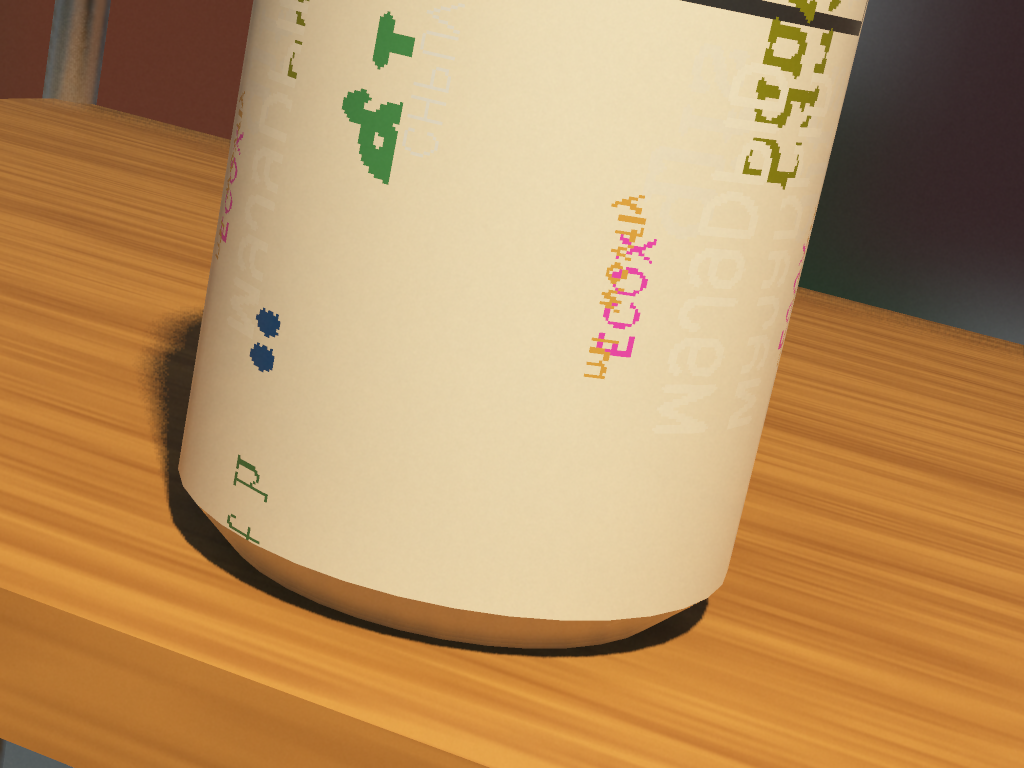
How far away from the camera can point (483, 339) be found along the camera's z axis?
0.16 metres

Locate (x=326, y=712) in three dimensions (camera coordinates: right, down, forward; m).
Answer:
(-0.017, 0.030, 0.157)

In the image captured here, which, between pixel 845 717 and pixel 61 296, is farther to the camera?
pixel 61 296

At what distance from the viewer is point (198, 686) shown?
161 mm

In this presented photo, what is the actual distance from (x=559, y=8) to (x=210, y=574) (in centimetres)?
7.1

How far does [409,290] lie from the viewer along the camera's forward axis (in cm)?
16.4

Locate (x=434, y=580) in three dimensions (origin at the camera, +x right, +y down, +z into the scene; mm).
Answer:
(-8, 20, 170)

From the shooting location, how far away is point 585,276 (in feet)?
0.53

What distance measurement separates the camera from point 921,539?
0.25 m

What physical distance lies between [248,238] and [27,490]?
44mm

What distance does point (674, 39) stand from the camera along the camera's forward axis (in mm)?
158

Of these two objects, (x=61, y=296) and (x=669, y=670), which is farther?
(x=61, y=296)

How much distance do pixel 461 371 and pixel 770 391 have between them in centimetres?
4.2

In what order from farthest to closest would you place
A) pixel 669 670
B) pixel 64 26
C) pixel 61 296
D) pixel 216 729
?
pixel 64 26, pixel 61 296, pixel 669 670, pixel 216 729

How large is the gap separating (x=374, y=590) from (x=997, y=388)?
23.5 cm

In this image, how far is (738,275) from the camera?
0.561ft

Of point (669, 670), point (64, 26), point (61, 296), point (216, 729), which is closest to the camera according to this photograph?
point (216, 729)

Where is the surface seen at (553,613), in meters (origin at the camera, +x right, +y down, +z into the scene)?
(0.004, 0.023, 0.172)

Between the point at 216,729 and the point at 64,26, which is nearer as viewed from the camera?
the point at 216,729

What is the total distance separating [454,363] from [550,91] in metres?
0.03

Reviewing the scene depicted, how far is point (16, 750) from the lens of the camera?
232.7 centimetres

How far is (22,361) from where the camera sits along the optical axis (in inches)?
9.59

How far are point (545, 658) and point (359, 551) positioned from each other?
0.02 m
